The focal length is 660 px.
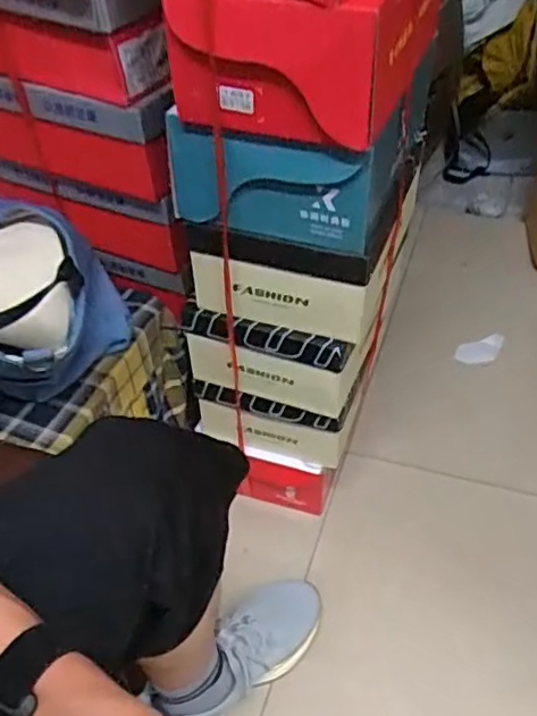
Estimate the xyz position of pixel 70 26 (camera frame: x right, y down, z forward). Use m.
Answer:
(-0.199, -0.333, 0.721)

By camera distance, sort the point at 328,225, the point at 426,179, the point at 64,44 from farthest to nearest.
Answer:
the point at 426,179, the point at 64,44, the point at 328,225

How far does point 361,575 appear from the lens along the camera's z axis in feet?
3.045

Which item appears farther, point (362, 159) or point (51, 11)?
point (51, 11)

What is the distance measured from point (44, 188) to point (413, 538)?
0.727 meters

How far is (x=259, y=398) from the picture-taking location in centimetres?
87.5

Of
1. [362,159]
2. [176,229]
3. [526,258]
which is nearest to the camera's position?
[362,159]

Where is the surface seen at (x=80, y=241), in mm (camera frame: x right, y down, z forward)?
(-225, -137, 824)

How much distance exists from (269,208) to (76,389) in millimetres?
311

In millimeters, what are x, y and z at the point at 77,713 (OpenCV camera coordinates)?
(-80, 150, 266)

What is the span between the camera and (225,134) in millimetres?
653

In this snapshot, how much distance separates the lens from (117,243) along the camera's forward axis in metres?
0.943

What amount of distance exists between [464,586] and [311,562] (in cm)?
22.5

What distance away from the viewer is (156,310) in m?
0.881

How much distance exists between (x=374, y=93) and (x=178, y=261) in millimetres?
415

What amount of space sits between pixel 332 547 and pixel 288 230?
1.626ft

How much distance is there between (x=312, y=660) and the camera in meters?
0.840

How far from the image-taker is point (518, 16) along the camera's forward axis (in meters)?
1.701

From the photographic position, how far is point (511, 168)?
1.732m

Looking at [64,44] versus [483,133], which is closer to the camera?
[64,44]

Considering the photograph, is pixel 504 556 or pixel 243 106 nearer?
pixel 243 106

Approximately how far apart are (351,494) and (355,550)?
4.32 inches

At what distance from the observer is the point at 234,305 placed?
79.2 centimetres
